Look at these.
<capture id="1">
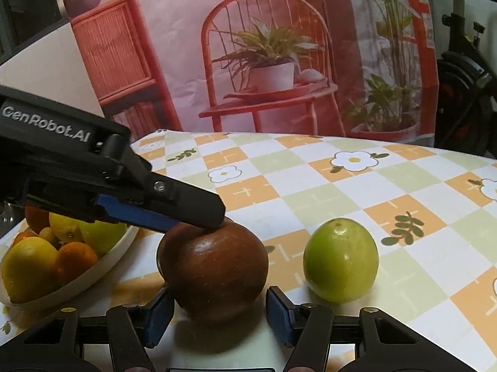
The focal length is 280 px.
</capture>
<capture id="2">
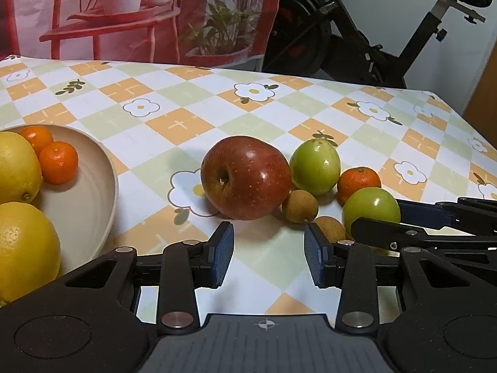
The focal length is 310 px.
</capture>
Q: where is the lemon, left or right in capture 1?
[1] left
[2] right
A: [1] left
